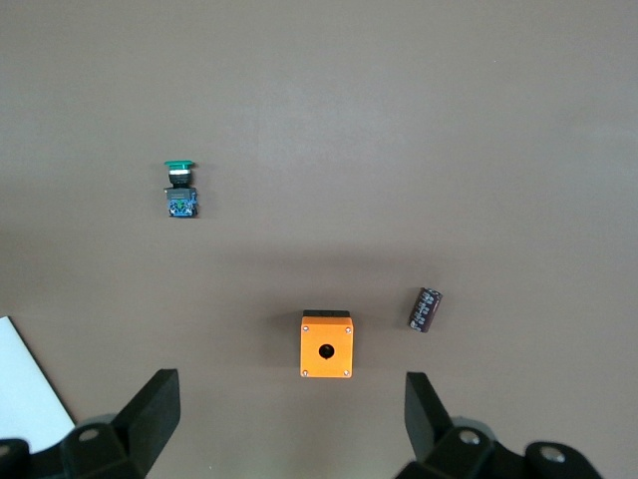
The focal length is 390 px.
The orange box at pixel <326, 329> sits 0.375m from the gripper's fingertips.
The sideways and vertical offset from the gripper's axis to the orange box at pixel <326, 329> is 0.021m to the right and 0.105m down.
